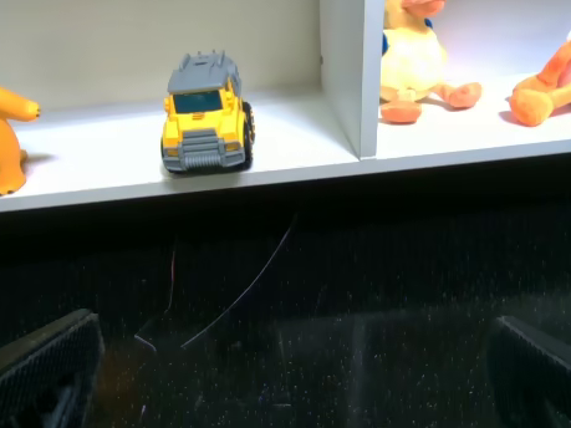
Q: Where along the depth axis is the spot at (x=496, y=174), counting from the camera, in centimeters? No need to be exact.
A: Around 45 cm
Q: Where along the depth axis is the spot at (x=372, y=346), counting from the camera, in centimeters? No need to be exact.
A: Around 28 cm
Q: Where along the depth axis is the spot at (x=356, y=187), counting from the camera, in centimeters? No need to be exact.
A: Around 45 cm
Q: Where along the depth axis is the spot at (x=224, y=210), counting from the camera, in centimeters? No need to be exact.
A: Around 43 cm
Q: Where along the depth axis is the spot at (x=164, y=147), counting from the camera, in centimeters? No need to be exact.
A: Around 25 cm
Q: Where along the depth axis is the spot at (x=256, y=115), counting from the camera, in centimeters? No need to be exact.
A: Around 38 cm
